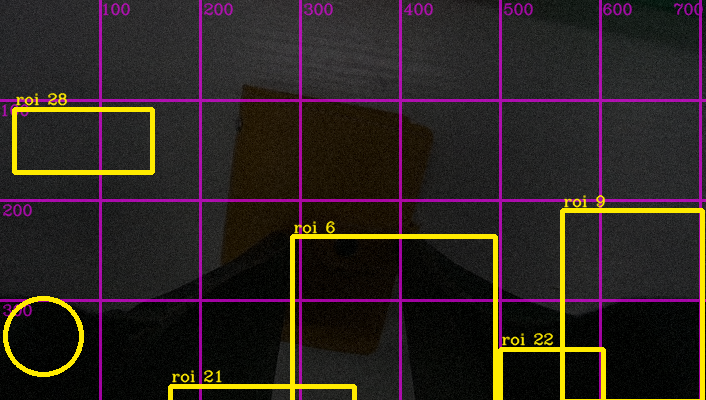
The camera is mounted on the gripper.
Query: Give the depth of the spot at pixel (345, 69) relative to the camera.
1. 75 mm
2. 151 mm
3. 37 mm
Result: 2
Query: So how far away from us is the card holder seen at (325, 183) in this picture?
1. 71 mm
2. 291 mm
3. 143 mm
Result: 3
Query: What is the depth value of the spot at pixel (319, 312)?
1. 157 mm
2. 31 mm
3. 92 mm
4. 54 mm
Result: 1
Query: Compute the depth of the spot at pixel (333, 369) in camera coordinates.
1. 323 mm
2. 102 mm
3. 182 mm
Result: 3
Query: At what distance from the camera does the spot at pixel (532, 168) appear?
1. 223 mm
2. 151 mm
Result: 2
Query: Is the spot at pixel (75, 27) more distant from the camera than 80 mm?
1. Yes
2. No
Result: 1
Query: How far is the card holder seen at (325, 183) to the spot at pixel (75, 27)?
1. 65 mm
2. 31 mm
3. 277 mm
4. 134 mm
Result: 4
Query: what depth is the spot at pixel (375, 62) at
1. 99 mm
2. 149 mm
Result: 2
